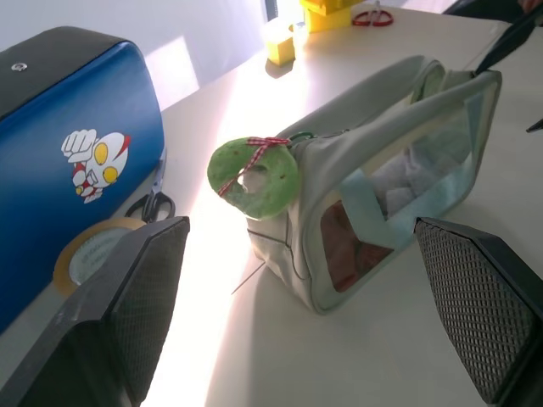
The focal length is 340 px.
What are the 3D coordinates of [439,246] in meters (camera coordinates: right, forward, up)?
(0.044, 0.087, -0.011)

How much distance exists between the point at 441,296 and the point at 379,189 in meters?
0.264

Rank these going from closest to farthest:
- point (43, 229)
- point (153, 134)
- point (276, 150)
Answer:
point (276, 150)
point (43, 229)
point (153, 134)

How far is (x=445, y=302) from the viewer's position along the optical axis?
0.086 m

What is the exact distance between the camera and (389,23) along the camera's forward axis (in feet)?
2.428

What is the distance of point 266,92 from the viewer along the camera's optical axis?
61.2 centimetres

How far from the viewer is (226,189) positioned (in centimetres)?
23.7

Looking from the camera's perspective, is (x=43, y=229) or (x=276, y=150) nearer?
(x=276, y=150)

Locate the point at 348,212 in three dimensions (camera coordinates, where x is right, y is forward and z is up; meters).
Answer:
(0.056, 0.245, -0.006)

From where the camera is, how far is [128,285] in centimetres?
6.3

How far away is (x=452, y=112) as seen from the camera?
264 millimetres

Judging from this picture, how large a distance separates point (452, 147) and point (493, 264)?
0.298m

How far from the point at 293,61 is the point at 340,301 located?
20.83 inches

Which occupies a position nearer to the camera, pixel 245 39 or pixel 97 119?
pixel 97 119

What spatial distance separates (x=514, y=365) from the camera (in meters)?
0.061

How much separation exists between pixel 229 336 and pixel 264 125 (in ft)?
1.127

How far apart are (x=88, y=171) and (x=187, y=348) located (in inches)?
8.66

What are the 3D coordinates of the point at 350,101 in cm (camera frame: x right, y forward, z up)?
(6.8, 28.4, 8.8)

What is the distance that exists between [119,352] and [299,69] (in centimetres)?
66.5

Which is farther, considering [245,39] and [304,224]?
[245,39]

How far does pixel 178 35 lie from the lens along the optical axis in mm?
797

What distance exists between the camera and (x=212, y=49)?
881mm

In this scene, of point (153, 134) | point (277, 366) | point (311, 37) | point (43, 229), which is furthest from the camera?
point (311, 37)
